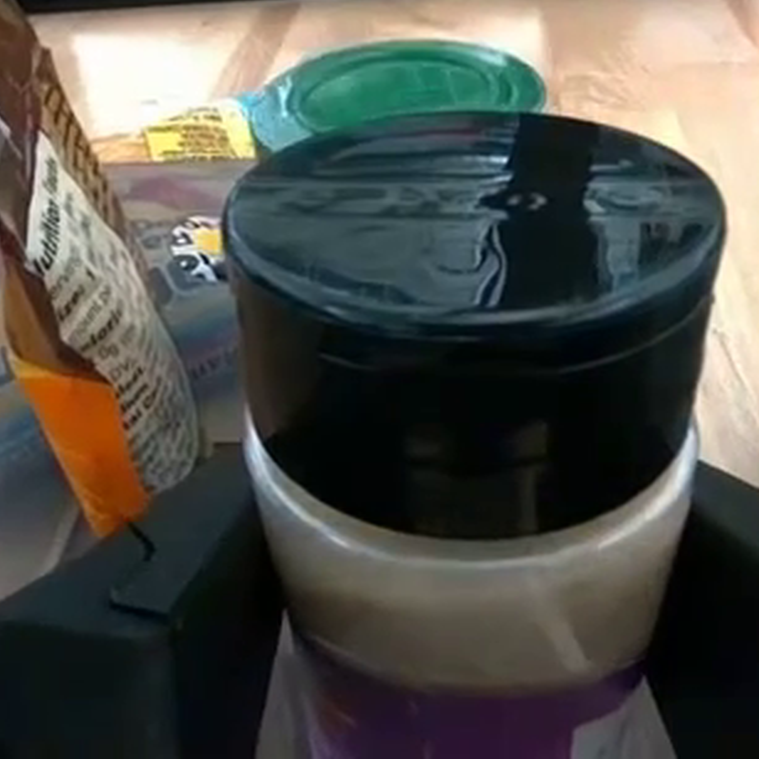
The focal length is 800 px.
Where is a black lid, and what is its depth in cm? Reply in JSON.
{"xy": [473, 250], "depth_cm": 6.4}
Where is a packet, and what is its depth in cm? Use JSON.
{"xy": [95, 359], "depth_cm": 11.6}
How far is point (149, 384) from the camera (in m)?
0.13
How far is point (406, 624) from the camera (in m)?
0.07
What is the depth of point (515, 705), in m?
0.07
